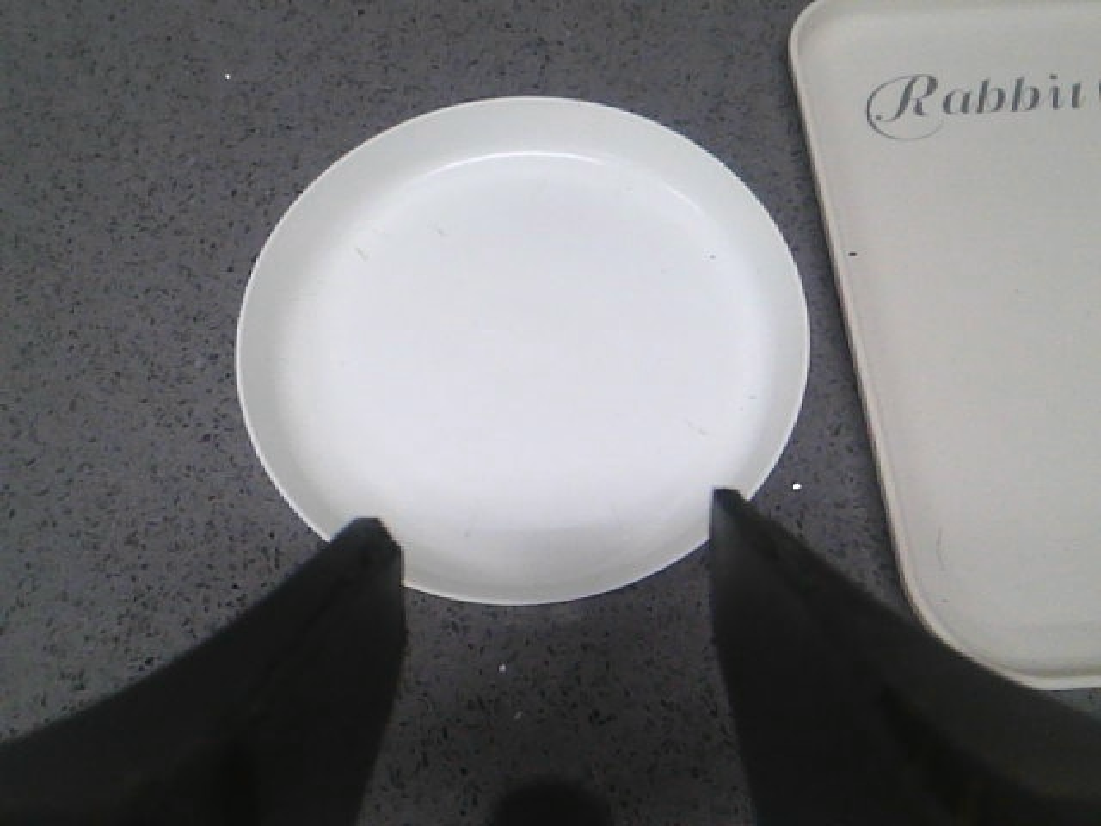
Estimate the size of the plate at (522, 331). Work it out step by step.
Real size ≈ 18.3 cm
Edge pixels: (238, 351), (807, 351)
Size in the image = 807 − 238 = 569 px
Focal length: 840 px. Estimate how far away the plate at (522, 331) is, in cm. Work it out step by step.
Distance from the camera = focal length × real size / size in the image = 840 × 18.3 / 569 = 27.0 cm
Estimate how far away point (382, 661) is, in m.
0.110
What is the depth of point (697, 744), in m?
0.235
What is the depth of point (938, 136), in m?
0.322
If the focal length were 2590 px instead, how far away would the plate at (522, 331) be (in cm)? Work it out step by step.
Distance from the camera = focal length × real size / size in the image = 2590 × 18.3 / 569 = 83.3 cm
